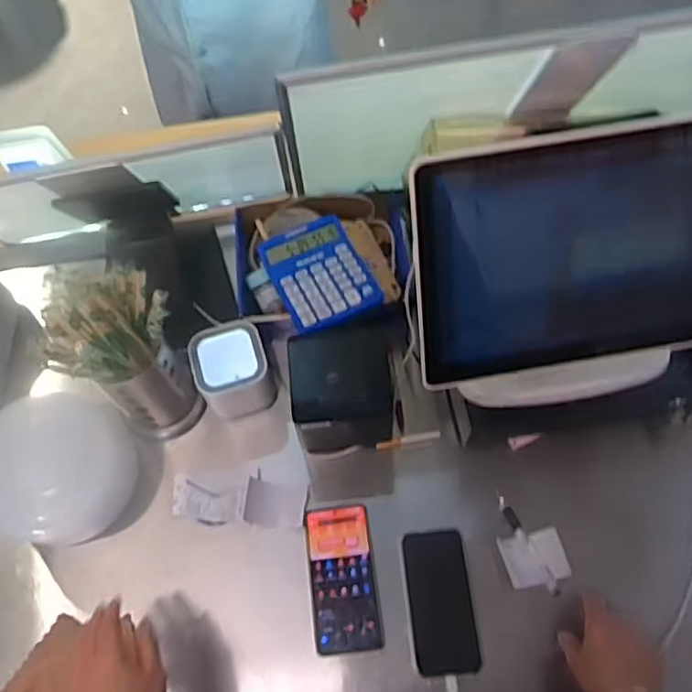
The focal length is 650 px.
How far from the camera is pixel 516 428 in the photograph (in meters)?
1.005

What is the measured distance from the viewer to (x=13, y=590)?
76.0 cm

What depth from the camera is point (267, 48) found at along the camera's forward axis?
1.286m

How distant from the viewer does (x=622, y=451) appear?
92.6 cm

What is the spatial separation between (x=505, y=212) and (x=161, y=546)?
0.629 metres

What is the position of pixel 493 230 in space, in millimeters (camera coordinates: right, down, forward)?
(127, -100, 558)

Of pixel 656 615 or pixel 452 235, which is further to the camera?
pixel 656 615

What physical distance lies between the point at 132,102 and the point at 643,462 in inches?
71.17

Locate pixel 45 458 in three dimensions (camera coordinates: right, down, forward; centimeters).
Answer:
(-33.9, 12.7, 73.0)

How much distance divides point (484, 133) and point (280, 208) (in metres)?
0.315

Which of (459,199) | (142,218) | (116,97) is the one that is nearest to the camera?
(459,199)

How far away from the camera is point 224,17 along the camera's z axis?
3.987ft

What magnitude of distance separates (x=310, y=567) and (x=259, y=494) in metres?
0.115

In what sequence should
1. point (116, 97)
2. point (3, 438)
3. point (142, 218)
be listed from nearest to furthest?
point (3, 438) → point (142, 218) → point (116, 97)

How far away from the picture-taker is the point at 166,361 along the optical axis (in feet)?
2.463

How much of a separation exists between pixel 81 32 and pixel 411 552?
6.923 ft

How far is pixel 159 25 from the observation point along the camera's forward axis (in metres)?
1.251

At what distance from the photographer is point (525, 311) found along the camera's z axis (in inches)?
23.58

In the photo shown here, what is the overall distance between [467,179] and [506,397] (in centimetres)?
29.2

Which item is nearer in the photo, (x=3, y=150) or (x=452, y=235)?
(x=452, y=235)

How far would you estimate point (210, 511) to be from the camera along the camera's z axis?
79.9 cm

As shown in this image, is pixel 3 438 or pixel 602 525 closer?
pixel 3 438

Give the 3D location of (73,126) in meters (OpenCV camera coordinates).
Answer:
(-0.889, -0.716, 2.113)
